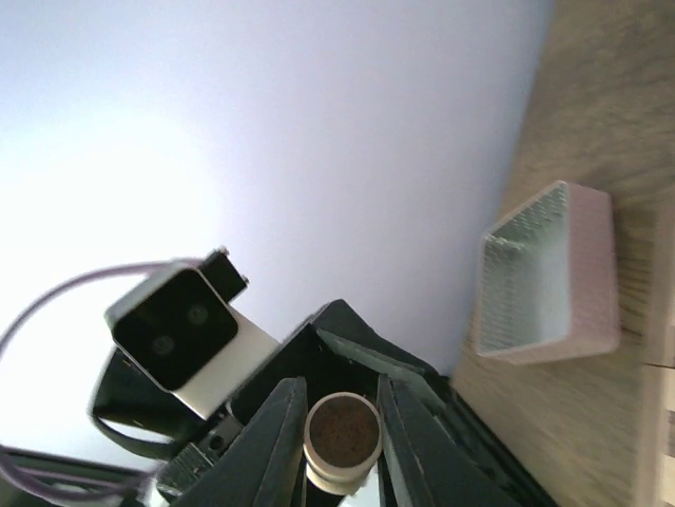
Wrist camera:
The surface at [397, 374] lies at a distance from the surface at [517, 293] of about 466 millimeters.
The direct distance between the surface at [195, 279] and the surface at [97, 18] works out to 679 millimeters.
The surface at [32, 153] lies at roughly 649 millimeters from the camera.
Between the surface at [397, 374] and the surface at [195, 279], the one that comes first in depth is the surface at [397, 374].
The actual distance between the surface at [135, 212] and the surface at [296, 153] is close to 283 millimeters.
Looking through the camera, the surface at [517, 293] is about 547 millimeters away.
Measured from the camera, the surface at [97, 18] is 641 millimeters away.
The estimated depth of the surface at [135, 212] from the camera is 673 millimeters.
